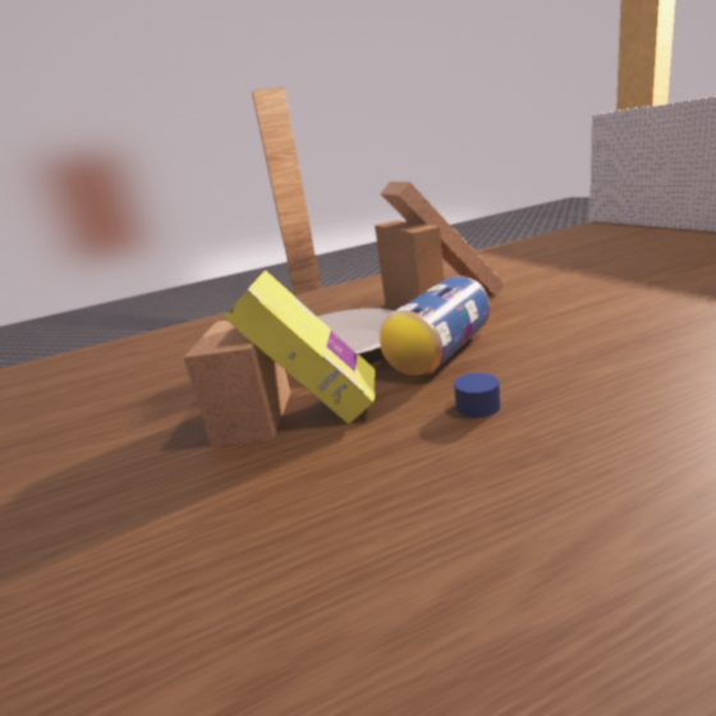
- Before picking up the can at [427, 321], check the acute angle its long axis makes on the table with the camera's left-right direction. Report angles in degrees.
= 55
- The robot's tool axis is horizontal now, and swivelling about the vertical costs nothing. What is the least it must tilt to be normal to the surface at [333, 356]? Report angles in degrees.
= 38
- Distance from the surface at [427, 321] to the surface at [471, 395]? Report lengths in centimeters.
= 8.7
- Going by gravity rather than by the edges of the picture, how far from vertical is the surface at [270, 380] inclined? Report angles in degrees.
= 0
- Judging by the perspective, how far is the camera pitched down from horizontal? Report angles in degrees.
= 22
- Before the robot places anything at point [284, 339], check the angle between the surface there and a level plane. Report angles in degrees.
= 90
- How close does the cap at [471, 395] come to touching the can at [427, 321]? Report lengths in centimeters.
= 4.0
